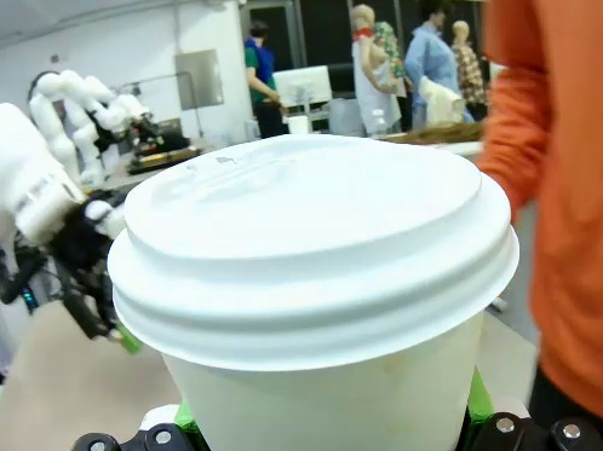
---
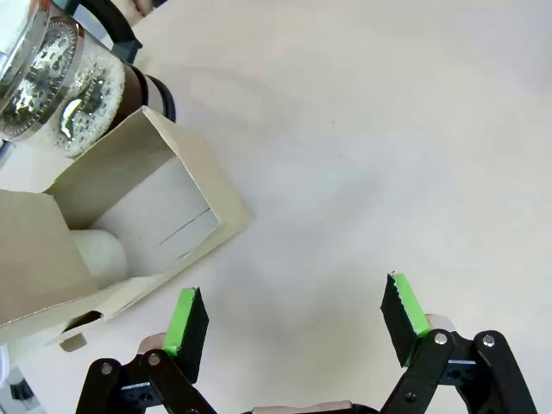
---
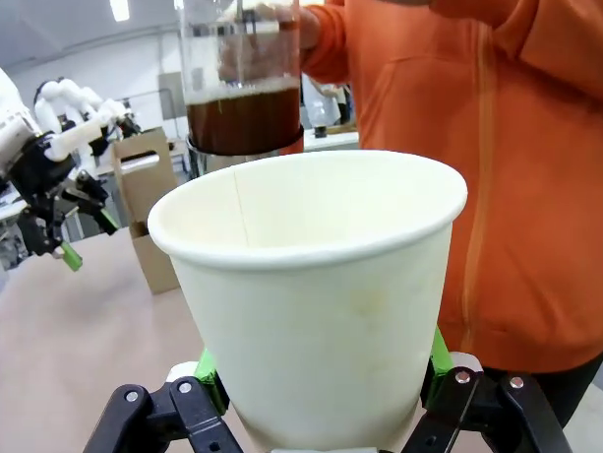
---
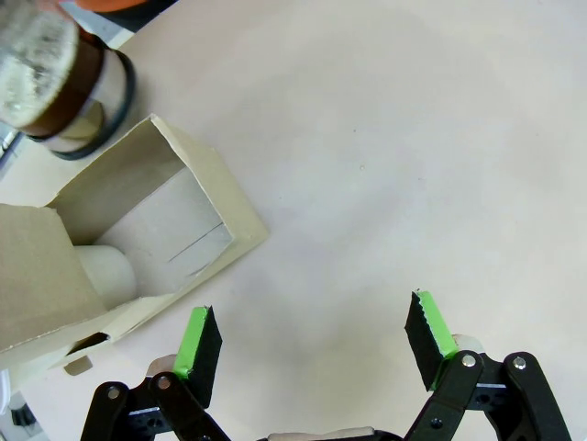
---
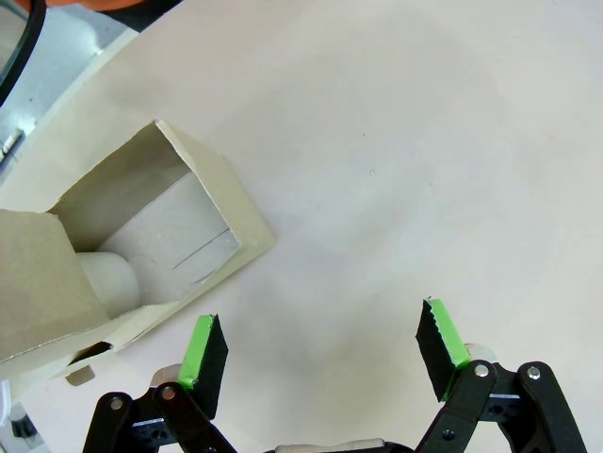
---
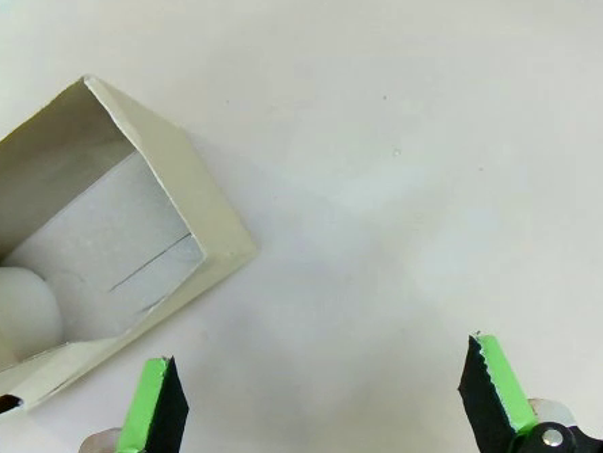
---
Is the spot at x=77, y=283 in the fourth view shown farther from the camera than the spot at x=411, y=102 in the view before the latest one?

no

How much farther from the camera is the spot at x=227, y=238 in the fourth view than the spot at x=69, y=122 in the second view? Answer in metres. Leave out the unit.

0.10

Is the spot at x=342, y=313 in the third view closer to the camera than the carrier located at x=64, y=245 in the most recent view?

yes

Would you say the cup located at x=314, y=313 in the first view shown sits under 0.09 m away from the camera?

yes

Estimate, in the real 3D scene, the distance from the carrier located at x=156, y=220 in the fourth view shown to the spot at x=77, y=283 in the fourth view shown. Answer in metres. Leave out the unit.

0.11

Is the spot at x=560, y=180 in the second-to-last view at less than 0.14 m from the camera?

no

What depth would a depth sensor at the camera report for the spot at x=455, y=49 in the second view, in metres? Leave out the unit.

0.23

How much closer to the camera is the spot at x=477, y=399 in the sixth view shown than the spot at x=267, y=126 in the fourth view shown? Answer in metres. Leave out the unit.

0.13

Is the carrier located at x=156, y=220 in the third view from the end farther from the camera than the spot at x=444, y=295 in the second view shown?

yes

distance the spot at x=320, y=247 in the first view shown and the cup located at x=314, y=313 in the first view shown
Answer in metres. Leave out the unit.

0.01

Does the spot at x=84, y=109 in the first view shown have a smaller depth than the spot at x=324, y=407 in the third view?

no

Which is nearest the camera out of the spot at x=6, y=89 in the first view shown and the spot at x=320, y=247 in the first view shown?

spot at x=320, y=247 in the first view shown

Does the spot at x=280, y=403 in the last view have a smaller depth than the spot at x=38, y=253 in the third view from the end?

no

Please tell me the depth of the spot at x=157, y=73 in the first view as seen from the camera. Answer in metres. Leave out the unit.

5.29

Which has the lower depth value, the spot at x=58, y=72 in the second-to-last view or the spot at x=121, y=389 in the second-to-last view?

spot at x=121, y=389 in the second-to-last view

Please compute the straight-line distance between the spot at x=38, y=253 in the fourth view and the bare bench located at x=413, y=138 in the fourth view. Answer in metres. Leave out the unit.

0.25

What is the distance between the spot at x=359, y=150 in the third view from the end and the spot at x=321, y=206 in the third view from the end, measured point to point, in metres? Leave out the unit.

0.05

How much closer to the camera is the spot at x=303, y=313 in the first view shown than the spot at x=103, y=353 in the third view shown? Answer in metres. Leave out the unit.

0.31

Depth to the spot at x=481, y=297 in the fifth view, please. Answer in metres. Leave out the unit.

0.22

